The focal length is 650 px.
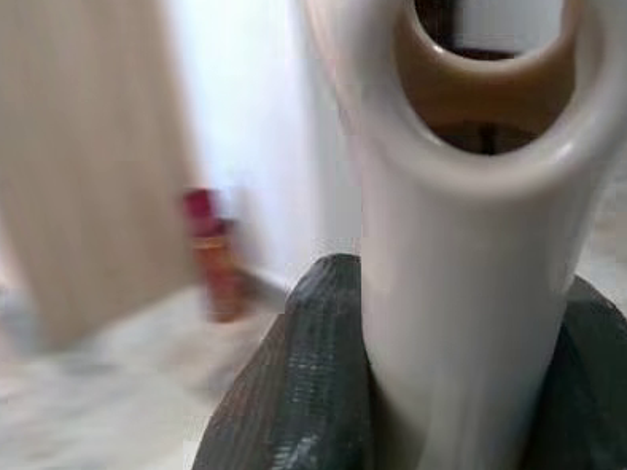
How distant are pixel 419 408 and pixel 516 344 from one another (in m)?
0.013

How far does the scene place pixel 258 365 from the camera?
82 millimetres

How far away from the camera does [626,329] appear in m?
0.073

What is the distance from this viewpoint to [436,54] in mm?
61

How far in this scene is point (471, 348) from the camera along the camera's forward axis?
6.0cm

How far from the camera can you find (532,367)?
2.44 inches

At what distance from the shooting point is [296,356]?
7.2cm

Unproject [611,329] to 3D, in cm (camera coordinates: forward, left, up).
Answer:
(6.8, -3.3, -1.0)

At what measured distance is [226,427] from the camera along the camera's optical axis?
7.2cm

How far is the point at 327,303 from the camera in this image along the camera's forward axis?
0.077 meters

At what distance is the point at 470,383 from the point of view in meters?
0.063

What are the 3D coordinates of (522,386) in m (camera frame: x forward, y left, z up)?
(0.063, -0.021, -0.015)

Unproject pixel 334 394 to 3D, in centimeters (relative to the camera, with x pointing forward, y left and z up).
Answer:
(6.3, -0.2, -1.6)
